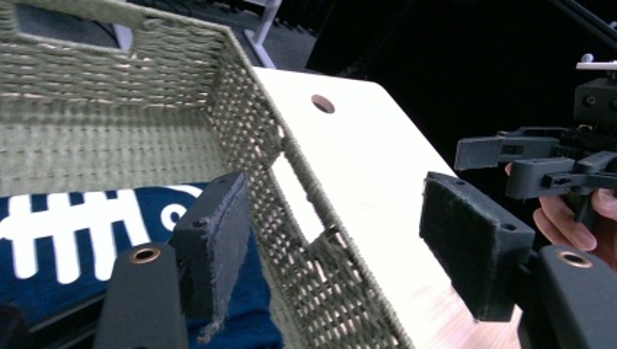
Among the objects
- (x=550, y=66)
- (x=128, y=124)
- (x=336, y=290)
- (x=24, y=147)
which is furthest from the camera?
(x=550, y=66)

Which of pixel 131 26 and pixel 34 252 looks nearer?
pixel 34 252

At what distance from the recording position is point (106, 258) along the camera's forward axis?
0.20 m

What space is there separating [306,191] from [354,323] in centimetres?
10.3

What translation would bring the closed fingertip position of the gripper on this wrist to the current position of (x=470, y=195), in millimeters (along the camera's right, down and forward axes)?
(34, -2, -28)

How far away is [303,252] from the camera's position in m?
0.26

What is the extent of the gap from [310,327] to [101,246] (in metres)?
0.17

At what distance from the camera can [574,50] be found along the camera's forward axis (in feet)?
3.38

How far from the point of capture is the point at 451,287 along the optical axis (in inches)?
16.85

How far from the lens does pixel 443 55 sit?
4.672 feet

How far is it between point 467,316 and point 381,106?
434 millimetres

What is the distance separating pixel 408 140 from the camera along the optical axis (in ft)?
2.11

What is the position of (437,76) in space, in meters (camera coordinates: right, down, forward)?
(0.589, -0.451, 1.441)

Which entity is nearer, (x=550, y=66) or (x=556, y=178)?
(x=556, y=178)

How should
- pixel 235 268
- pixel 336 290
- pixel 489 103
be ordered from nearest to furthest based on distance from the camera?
pixel 235 268 < pixel 336 290 < pixel 489 103

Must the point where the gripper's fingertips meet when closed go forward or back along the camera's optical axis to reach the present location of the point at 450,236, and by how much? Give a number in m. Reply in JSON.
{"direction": "back", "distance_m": 0.026}

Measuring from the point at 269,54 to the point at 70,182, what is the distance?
1911 mm

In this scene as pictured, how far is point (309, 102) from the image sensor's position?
0.55 metres

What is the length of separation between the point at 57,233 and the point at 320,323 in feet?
0.65

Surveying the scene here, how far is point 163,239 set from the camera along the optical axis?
224 millimetres

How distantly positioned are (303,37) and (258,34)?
2.133 ft

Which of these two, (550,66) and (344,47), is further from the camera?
(344,47)

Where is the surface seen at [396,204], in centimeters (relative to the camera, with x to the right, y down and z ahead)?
(13.5, 4.6, 48.7)

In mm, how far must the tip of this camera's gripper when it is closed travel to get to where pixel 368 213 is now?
339

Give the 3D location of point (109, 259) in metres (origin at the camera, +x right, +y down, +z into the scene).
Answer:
(-0.128, 0.054, 0.201)

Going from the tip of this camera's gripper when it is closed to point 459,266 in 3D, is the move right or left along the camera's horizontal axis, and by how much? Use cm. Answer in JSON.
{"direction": "right", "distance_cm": 3.1}

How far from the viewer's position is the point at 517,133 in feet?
0.88
